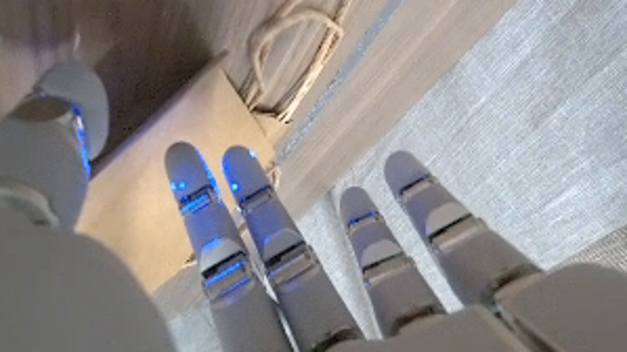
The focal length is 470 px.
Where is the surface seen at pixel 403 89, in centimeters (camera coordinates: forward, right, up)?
(49.8, 9.1, 8.0)

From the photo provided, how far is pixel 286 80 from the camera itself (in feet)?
0.898

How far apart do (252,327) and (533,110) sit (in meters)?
0.487

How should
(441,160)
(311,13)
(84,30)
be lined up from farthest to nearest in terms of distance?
(441,160)
(311,13)
(84,30)

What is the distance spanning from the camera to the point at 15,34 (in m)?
0.124

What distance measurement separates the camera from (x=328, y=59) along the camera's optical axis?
277 mm

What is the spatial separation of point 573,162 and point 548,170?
1.06 inches

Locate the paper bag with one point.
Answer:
(137, 208)

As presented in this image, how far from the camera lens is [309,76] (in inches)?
10.99

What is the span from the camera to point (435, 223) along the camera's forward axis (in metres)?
0.127

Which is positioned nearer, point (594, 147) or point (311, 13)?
point (311, 13)

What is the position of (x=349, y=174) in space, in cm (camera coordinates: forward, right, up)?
(75.4, 5.4, -0.1)

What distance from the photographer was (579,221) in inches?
20.43

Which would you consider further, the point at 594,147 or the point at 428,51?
the point at 594,147

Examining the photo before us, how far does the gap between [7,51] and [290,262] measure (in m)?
0.094

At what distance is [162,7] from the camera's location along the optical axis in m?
0.155

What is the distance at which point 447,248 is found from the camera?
117mm

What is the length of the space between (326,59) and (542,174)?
35.8 cm
